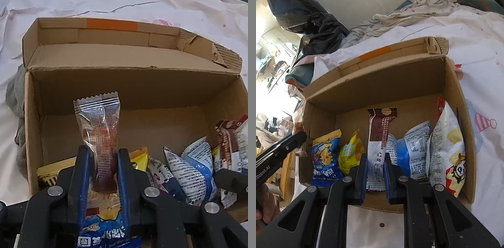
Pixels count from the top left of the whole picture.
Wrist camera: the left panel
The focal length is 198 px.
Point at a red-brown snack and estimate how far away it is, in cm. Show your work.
Location: (99, 119)
Edges: (95, 95), (114, 192)
Size in pixels = √((114 - 95)² + (192 - 95)²) = 99 px
Actual size ≈ 6.1 cm
Distance = focal length × actual size / size in pixels = 198 × 6.1 / 99 = 12.2 cm
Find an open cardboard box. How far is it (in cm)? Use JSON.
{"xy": [133, 87], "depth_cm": 22.5}
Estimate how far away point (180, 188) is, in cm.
19.6
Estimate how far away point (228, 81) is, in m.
0.246
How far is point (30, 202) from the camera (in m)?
0.070
